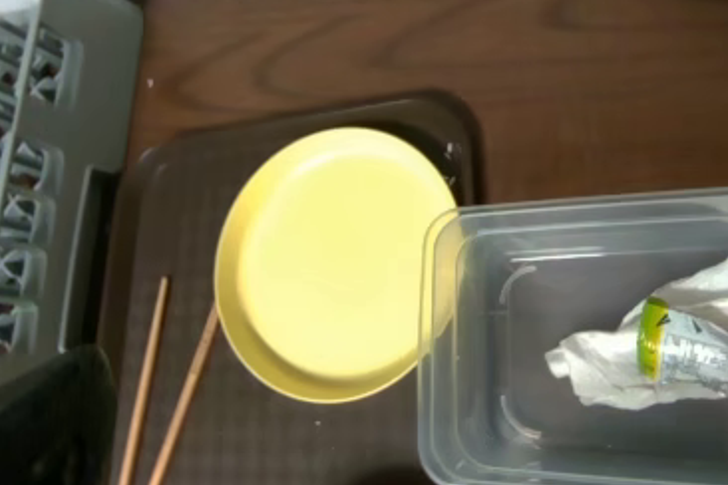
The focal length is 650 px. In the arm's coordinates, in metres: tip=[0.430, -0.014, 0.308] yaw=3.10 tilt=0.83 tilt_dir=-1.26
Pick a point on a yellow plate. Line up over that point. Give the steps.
Yellow plate: at (339, 207)
Spot straight below the gripper: (611, 399)
Error right in the picture ≈ -0.178 m
Error up in the picture ≈ 0.128 m
Picture right, in the arm's axes = (cos(yaw), sin(yaw)) = (cos(3.10), sin(3.10)) = (-0.999, 0.042)
Picture up, in the arm's axes = (-sin(yaw), cos(yaw)) = (-0.042, -0.999)
Move = error right × picture right + error up × picture up = -0.178 × (-0.999, 0.042) + 0.128 × (-0.042, -0.999) = (0.172, -0.135) m
New position = tip + move = (0.430, -0.014) + (0.172, -0.135) = (0.602, -0.149) m
Length of the move = √(0.172² + (-0.135)²) = 0.219 m
Already lined up (within 0.02 m)? 0.219 ≥ 0.02, so no
